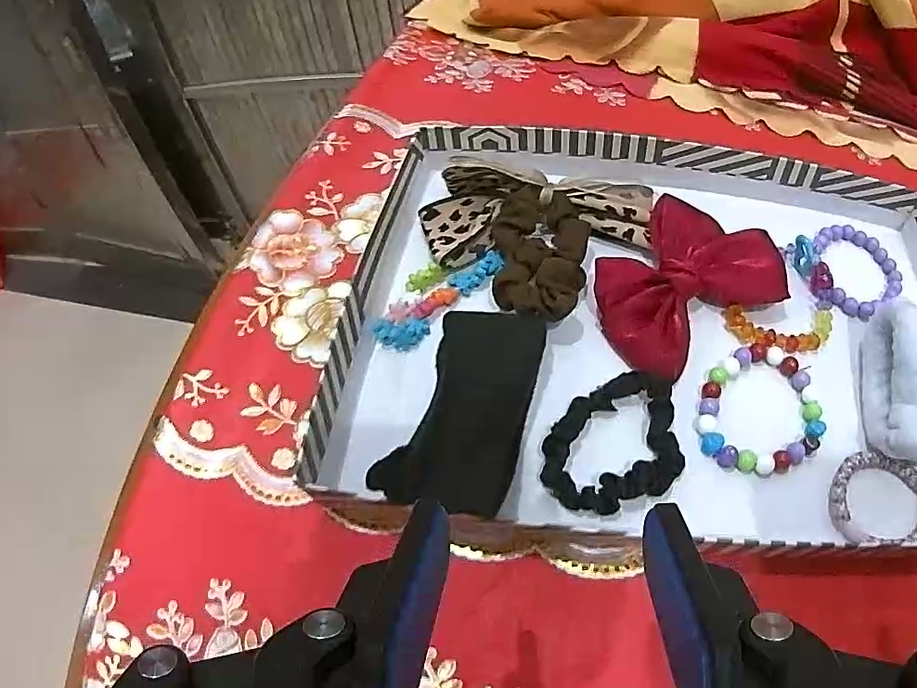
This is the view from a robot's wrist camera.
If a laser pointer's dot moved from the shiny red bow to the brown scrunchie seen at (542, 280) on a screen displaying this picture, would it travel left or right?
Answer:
left
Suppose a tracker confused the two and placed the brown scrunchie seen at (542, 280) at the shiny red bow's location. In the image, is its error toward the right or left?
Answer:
right
